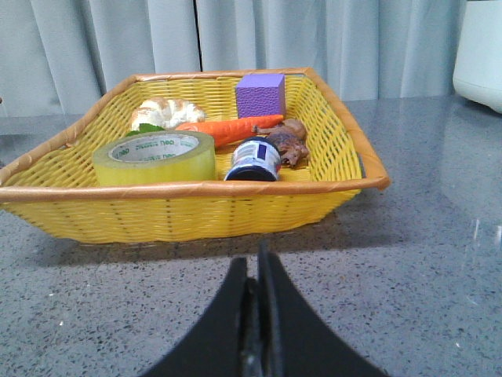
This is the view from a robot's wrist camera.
Determine the axial distance between the fingertips and the purple block. No need to be exact.
Approx. 42 cm
Which way is the carrot, left or right of the gripper jaws?
Left
I need to center on the purple block. Shift left or right?
Right
lateral delta fingertips to the yellow basket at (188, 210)
No need to be exact.
5 cm to the left
How far forward along the gripper's pointing direction does the small dark jar sit relative to the gripper's fingertips? No need to be exact.
Approx. 21 cm
If the hand keeps moving straight where it points, how far until the fingertips are level with the carrot? No need to be exact.
Approx. 36 cm
